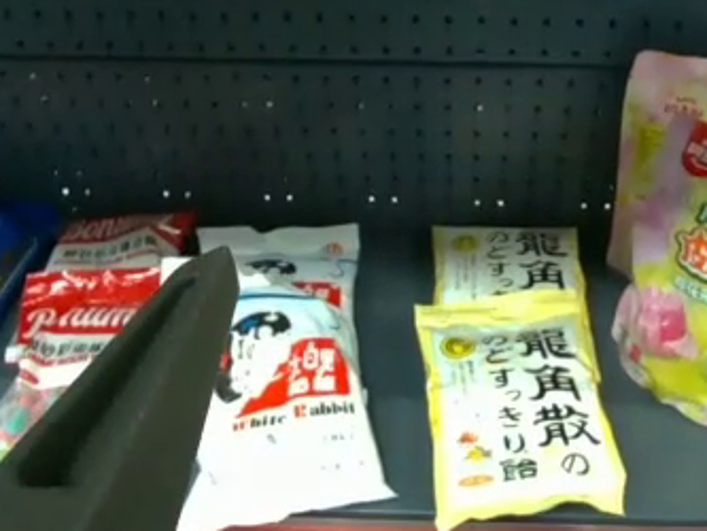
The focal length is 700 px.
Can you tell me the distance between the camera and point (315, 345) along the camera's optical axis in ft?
1.546

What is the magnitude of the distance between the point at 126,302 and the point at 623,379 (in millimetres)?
371

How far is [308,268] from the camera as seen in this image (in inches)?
22.49

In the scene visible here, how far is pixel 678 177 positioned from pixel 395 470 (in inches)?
10.28

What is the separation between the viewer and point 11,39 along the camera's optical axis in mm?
583

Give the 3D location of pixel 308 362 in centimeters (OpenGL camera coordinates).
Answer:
(-2.8, -6.4, -46.3)

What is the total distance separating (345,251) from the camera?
1.967 feet

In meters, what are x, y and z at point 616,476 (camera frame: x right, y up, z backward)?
(0.166, -0.135, -0.421)

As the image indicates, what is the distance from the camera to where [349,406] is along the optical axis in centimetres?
45.8

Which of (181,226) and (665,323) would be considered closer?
(665,323)

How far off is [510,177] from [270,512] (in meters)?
0.324

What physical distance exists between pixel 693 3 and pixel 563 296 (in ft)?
0.747

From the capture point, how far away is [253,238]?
584 millimetres

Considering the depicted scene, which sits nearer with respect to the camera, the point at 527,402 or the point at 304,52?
the point at 527,402

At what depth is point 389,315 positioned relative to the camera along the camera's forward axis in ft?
1.816

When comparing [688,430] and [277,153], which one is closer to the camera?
[688,430]

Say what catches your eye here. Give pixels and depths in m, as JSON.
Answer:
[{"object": "snack packets", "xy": [510, 402], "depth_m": 0.460}]

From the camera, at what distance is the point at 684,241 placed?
416 mm
